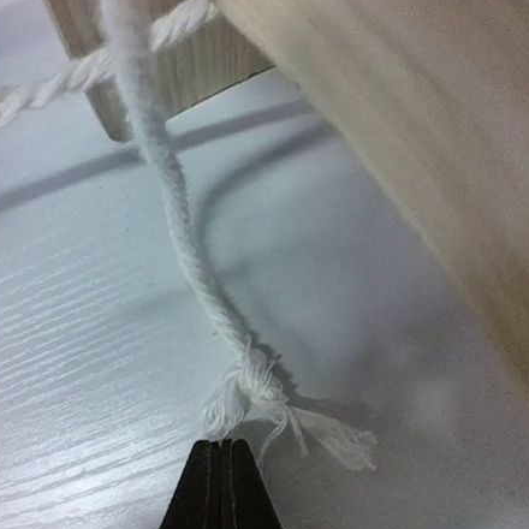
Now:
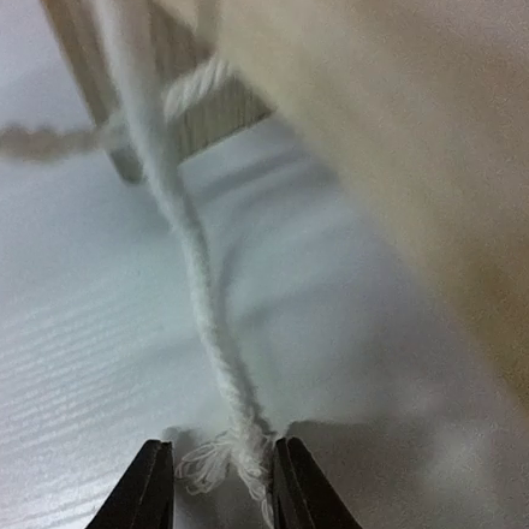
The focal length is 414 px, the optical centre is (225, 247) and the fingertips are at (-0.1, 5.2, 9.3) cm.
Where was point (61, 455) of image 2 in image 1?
[51, 417]
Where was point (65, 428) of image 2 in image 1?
[54, 390]
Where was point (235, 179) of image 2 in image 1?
[223, 130]
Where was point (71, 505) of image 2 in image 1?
[61, 468]
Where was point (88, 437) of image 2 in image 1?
[77, 398]
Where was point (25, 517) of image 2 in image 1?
[15, 482]
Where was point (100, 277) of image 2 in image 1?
[87, 232]
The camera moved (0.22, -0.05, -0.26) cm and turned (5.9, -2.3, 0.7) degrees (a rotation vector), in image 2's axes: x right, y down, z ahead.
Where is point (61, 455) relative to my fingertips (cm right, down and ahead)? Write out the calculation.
Same point in image 1: (51, 417)
Lens distortion: too large to triangulate
Depth by eye ≈ 9.6 cm
Right of the camera ≈ -4.4 cm
Down from the camera ≈ 5.6 cm
From the fingertips = (right, down, depth) - fingertips = (-4.4, 5.6, 9.6) - (-0.1, 5.2, 9.3) = (-4.3, 0.4, 0.3) cm
Is that point where the fingertips would close? maybe
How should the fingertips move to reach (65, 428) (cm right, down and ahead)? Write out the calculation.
Same point in image 1: (54, 390)
Lens distortion: too large to triangulate
Depth by eye ≈ 9.9 cm
Right of the camera ≈ -4.4 cm
Down from the camera ≈ 4.9 cm
From the fingertips = (right, down, depth) - fingertips = (-4.4, 4.9, 9.9) - (-0.1, 5.2, 9.3) = (-4.3, -0.3, 0.6) cm
Is that point where the fingertips would close? maybe
